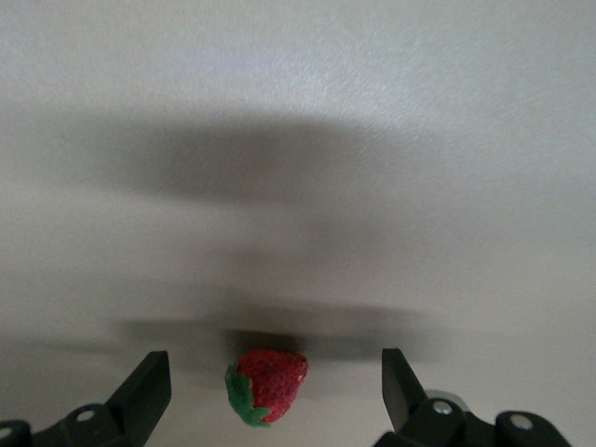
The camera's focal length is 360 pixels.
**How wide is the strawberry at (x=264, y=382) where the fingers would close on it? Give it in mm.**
38 millimetres

